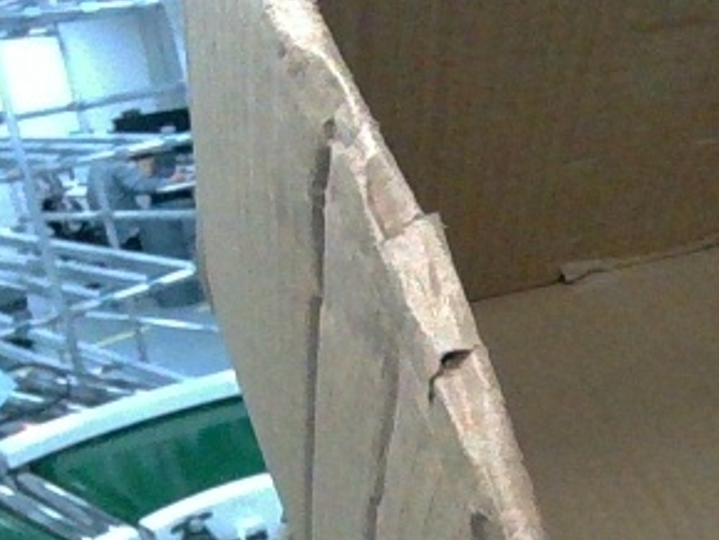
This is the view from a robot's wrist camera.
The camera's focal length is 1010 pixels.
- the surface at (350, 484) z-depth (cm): 15.4
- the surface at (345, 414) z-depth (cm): 15.0
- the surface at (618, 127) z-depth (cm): 33.2
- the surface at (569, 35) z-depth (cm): 29.9
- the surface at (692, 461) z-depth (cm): 31.7
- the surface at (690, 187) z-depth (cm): 36.1
